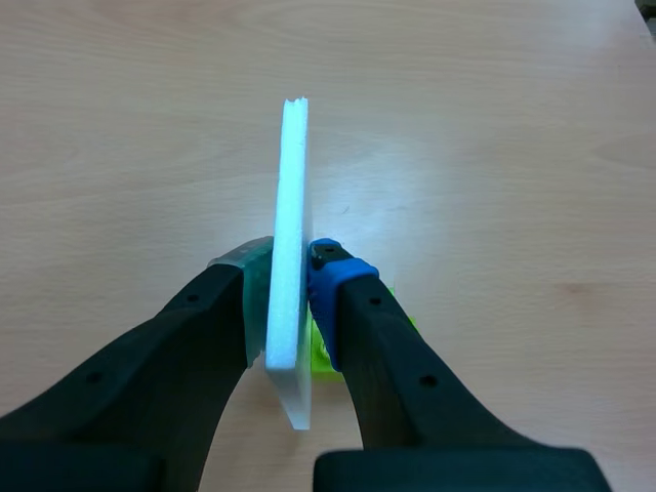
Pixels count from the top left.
- sensor-to-spot at pixel (304, 40) distance: 10.1 inches
- the spot at pixel (516, 353) or the spot at pixel (412, 108) farther away: the spot at pixel (412, 108)
- camera-nearest of the spot at pixel (125, 207) and the spot at pixel (448, 180): the spot at pixel (125, 207)
- the spot at pixel (424, 353) distance from lens: 2.8 inches
